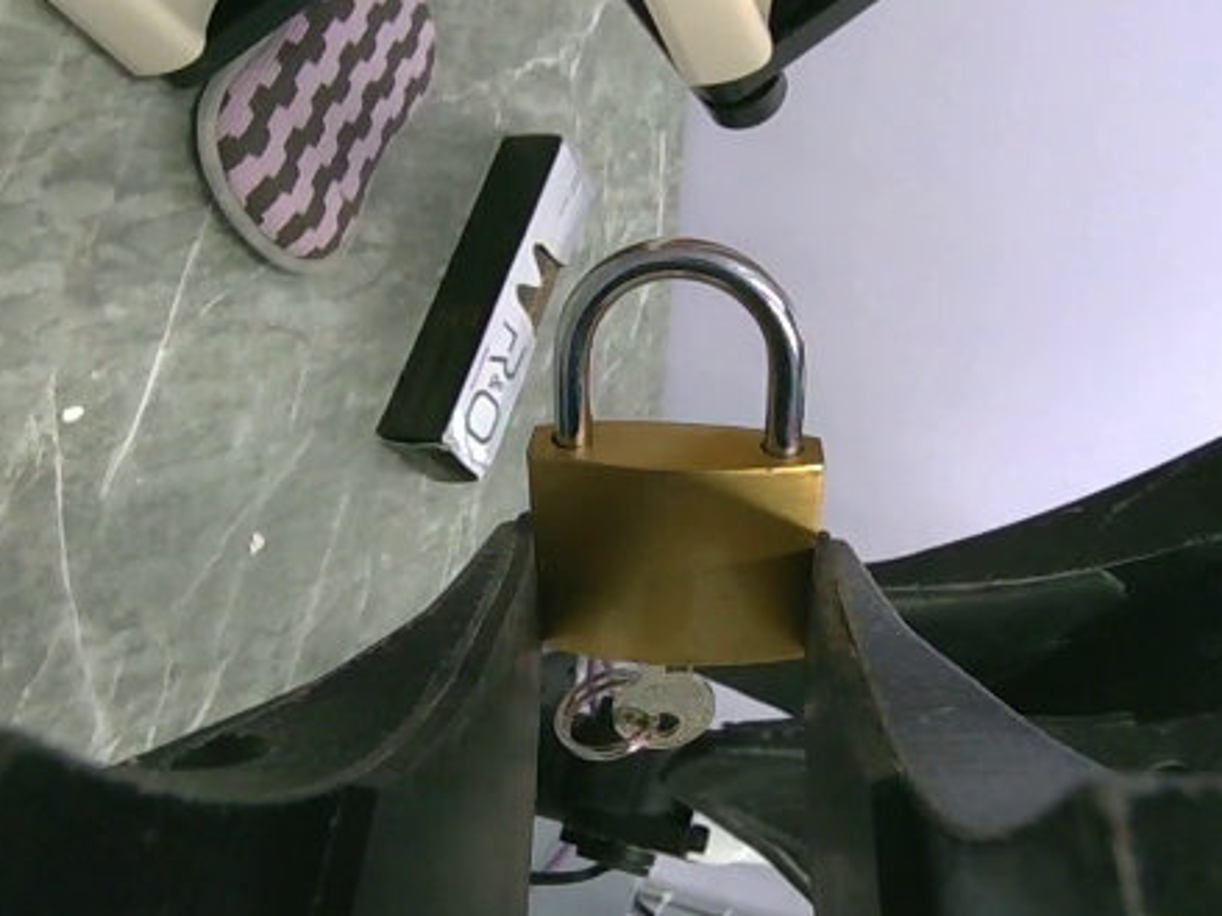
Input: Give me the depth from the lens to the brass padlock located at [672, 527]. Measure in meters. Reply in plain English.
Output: In this image, the depth of the brass padlock located at [672, 527] is roughly 0.134 meters.
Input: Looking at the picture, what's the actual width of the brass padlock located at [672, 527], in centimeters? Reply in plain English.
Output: The brass padlock located at [672, 527] is approximately 3.6 centimeters in width.
